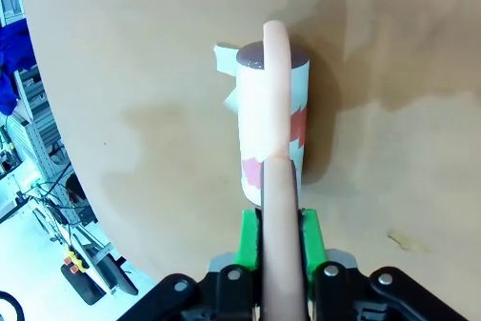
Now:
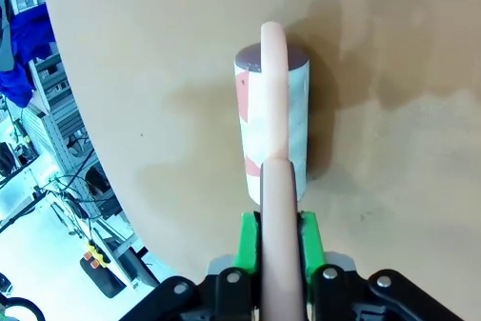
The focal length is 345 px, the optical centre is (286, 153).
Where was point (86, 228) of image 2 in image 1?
[66, 233]
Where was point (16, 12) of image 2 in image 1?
[3, 24]
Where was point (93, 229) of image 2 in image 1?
[73, 234]
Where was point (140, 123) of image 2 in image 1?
[104, 136]
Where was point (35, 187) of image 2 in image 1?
[18, 192]
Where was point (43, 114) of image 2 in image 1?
[26, 122]
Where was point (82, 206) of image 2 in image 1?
[62, 212]
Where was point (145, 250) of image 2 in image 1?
[123, 259]
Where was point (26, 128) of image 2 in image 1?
[10, 135]
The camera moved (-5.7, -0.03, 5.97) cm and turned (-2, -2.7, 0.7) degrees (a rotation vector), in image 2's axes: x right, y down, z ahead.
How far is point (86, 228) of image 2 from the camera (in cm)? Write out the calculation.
In image 1: (66, 233)
Lens distortion: too large to triangulate
Depth by eye ≈ 149.3 cm
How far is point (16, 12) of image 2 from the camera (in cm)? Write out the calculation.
In image 1: (3, 24)
Lens distortion: too large to triangulate
Depth by eye ≈ 86.3 cm
